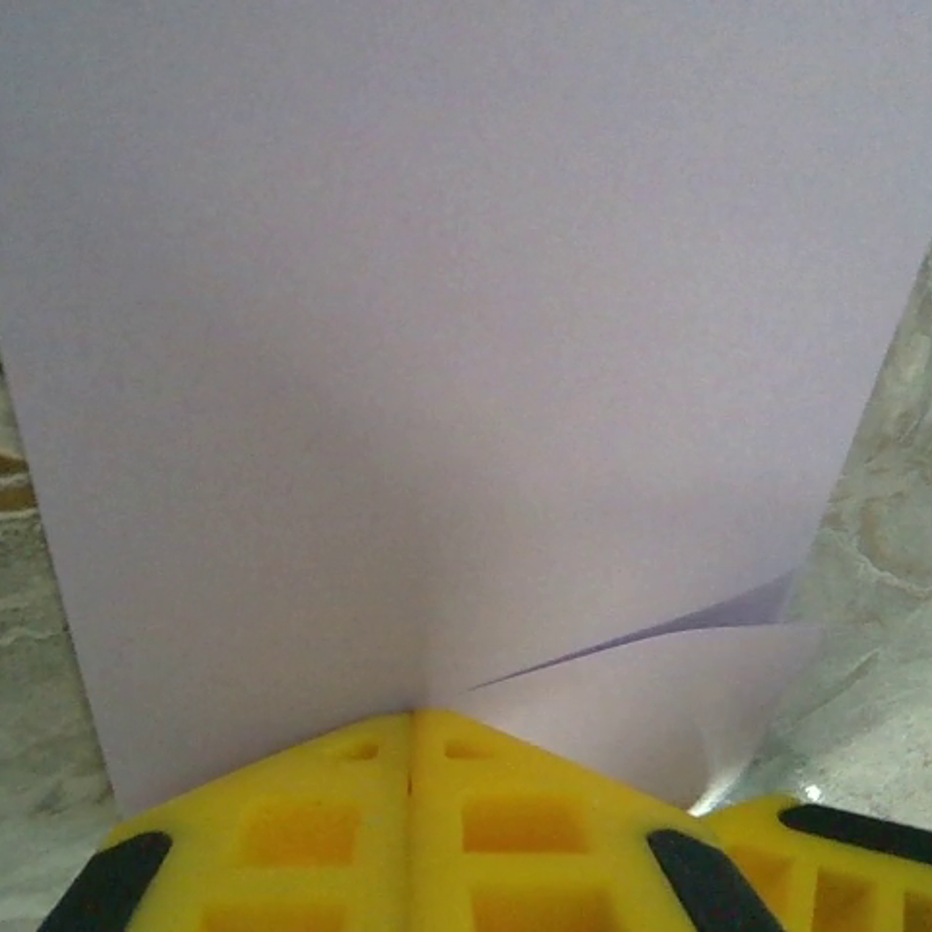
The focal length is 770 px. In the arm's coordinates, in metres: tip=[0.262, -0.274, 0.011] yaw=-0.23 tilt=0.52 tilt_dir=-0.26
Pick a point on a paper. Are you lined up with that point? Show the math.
Paper: at (445, 334)
Going straight down, the gripper lands at: (401, 752)
Gap right in the picture ≈ 0.004 m
Gap up in the picture ≈ 0.052 m
Picture right, in the arm's axes = (cos(yaw), sin(yaw)) = (cos(-0.23), sin(-0.23)) = (0.974, -0.228)
Picture up, in the arm's axes = (-sin(yaw), cos(yaw)) = (0.228, 0.974)
Move = gap right × picture right + gap up × picture up = 0.004 × (0.974, -0.228) + 0.052 × (0.228, 0.974) = (0.016, 0.050) m
New position = tip + move = (0.262, -0.274) + (0.016, 0.050) = (0.278, -0.224) m
Distance to move = √(0.016² + 0.050²) = 0.052 m
Lined up (within 0.02 m)? 0.052 ≥ 0.02, so no
